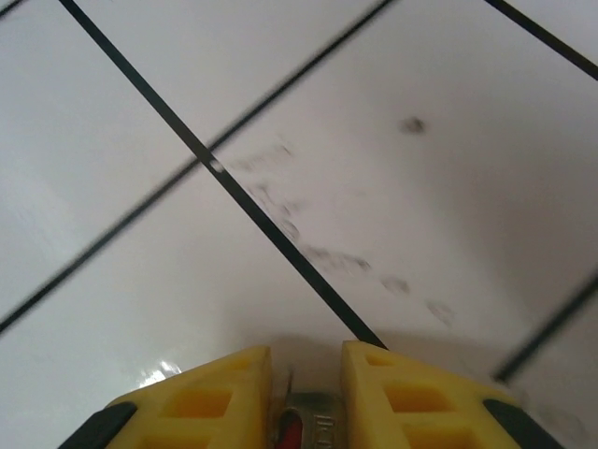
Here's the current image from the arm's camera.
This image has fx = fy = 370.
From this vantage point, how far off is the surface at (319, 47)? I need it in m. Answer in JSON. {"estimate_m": 0.118}
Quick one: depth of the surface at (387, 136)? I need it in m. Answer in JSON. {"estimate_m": 0.108}
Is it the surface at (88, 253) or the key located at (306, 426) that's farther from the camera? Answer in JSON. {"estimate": "surface at (88, 253)"}
